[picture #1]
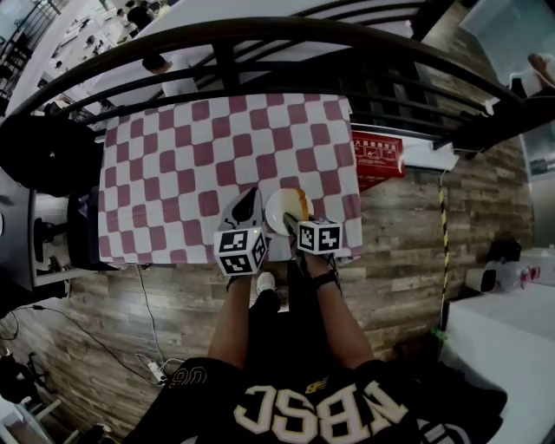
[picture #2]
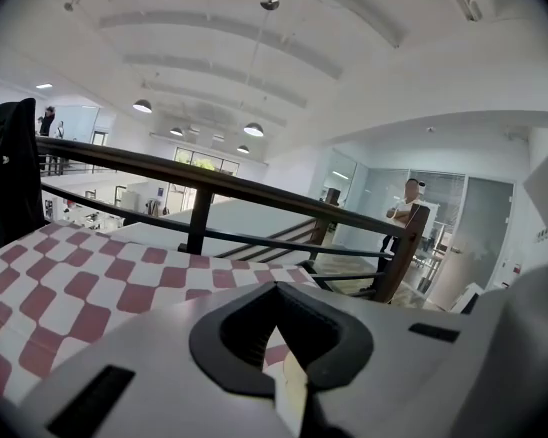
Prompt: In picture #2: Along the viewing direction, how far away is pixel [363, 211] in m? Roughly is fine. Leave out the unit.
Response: 3.5

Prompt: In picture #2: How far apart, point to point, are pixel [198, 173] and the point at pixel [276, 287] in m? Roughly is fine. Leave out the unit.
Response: 0.5

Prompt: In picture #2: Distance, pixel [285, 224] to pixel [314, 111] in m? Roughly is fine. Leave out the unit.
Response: 2.8

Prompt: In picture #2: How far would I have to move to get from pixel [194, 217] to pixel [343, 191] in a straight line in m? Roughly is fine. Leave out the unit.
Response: 3.8

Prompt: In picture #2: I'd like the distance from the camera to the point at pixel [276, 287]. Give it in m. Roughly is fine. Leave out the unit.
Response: 0.1

